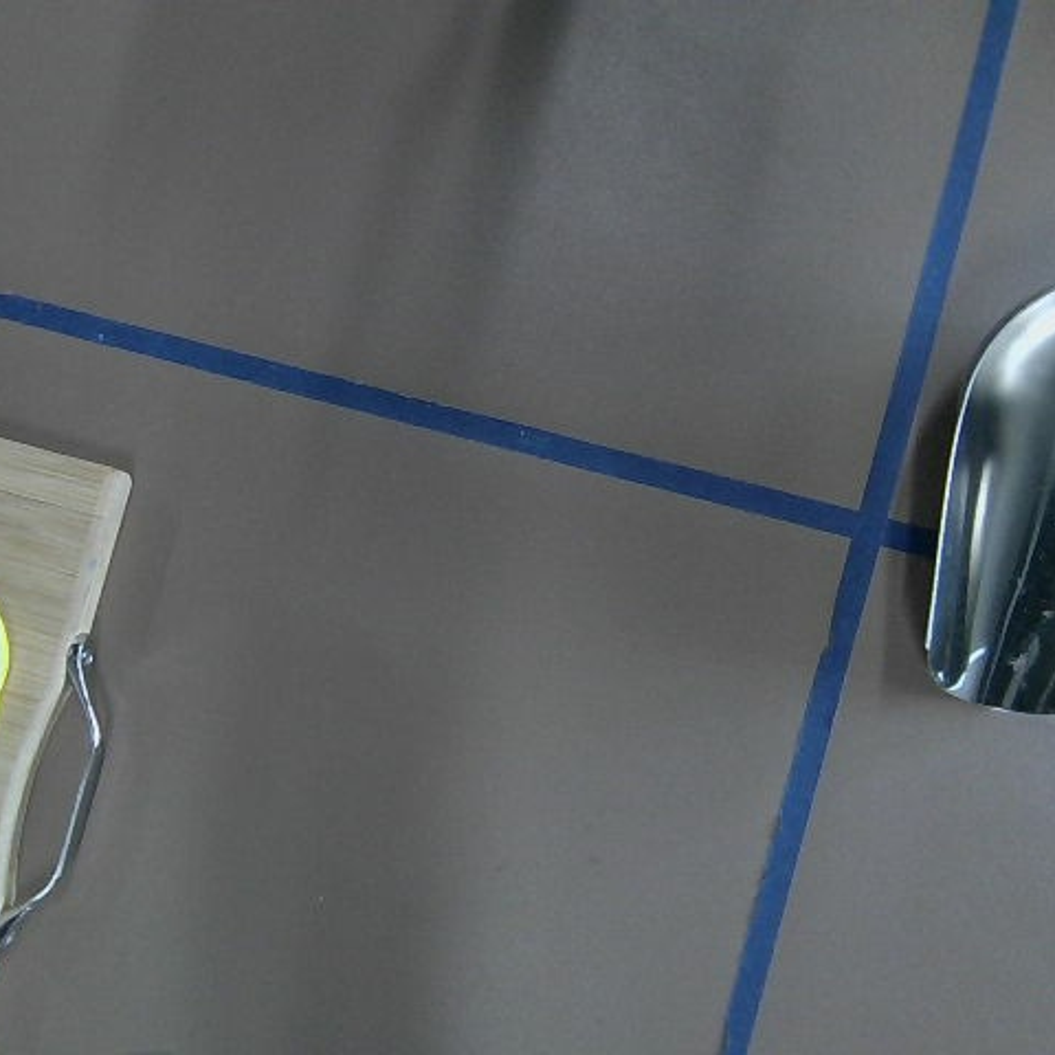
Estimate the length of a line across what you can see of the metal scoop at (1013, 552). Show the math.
Actual size ≈ 13.0 cm
Endpoints: (1013, 317), (1013, 711)
Size in pixels = 711 - 317 = 394 px
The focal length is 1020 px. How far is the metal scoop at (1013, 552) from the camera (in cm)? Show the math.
Distance from the camera = focal length × actual size / size in pixels = 1020 × 13.0 / 394 = 33.7 cm
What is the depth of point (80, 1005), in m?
0.372
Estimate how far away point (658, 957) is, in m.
0.358
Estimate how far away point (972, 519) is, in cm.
33.7
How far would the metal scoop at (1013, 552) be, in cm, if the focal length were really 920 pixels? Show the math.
Distance from the camera = focal length × actual size / size in pixels = 920 × 13.0 / 394 = 30.4 cm
